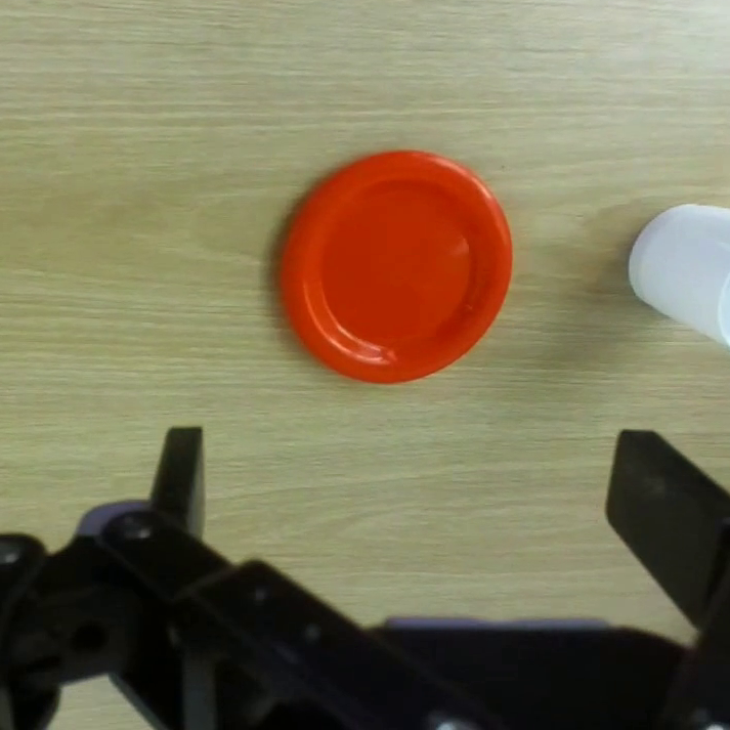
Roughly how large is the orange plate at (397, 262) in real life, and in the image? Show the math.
True size ≈ 13.6 cm
Edge pixels: (396, 152), (396, 382)
Size in pixels = 382 − 152 = 230 px
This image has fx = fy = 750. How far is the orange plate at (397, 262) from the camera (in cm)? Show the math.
Depth = focal length × true size ÷ size in pixels = 750 × 13.6 ÷ 230 = 44.3 cm
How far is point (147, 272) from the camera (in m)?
0.423
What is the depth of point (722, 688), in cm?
7.4
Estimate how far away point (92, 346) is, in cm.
43.4
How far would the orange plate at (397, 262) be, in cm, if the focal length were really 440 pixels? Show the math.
Depth = focal length × true size ÷ size in pixels = 440 × 13.6 ÷ 230 = 26.0 cm
